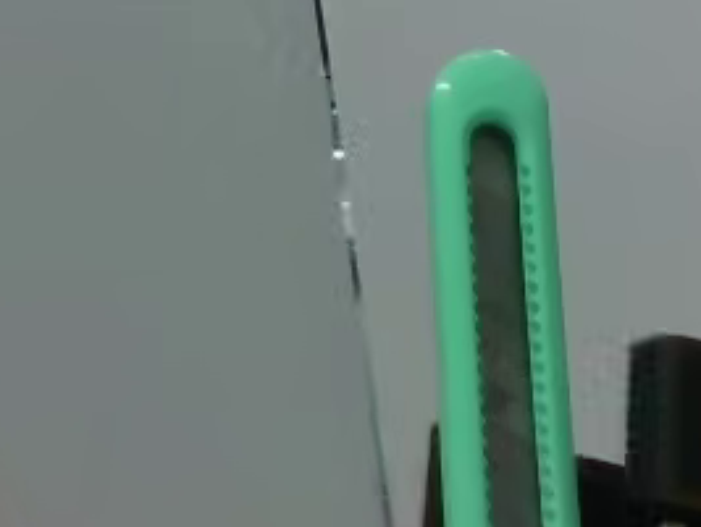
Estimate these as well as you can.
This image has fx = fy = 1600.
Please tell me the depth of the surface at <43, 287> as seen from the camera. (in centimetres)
~61.3 cm
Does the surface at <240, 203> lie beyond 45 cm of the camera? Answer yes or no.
yes
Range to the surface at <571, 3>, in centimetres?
~77.3 cm
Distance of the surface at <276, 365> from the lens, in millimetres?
~743 mm
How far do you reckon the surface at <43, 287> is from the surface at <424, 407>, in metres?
~0.244 m
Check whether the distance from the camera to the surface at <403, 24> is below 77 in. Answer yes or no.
yes
